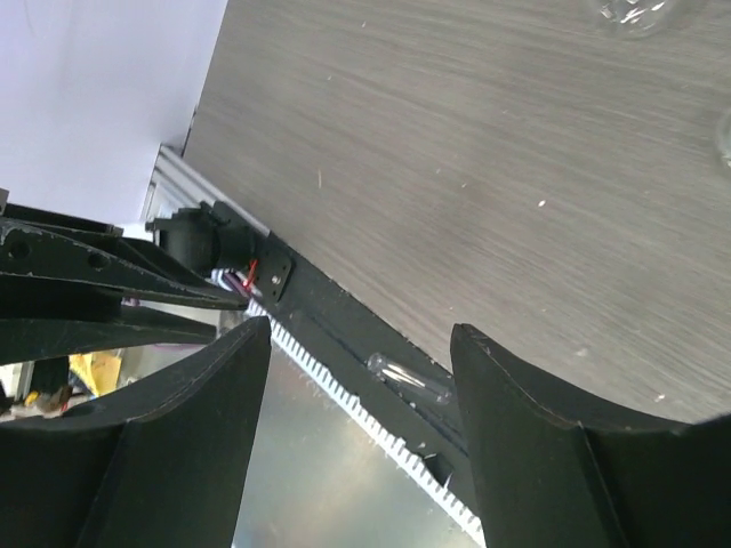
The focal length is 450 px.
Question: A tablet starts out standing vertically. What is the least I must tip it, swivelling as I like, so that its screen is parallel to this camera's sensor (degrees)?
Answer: approximately 53°

